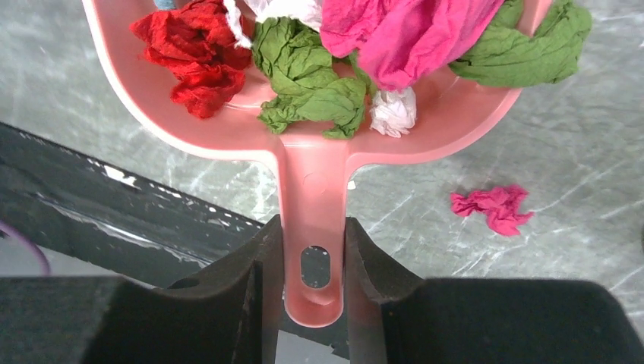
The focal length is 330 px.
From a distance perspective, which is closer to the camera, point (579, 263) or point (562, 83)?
point (562, 83)

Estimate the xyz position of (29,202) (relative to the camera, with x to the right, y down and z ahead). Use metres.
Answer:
(-0.303, 0.022, 0.331)

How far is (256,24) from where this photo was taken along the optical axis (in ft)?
0.37

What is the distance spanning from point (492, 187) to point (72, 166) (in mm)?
405

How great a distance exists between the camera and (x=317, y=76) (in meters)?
0.11

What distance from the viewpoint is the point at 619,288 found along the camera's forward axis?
34.1 centimetres

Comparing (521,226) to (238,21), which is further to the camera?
(521,226)

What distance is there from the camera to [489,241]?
328mm

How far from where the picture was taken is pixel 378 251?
0.10 metres

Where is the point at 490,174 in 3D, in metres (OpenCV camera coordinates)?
(0.150, -0.006, 0.304)

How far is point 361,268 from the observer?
8.5cm

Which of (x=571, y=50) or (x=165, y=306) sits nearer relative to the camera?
(x=165, y=306)

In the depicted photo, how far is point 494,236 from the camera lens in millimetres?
327

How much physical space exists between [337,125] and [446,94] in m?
0.04

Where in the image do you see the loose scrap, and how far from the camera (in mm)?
(494, 206), 289 mm

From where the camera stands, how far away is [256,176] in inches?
12.40

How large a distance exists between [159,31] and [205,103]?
0.087 ft

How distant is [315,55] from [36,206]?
375mm

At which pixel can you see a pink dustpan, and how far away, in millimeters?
[304, 144], 120 millimeters
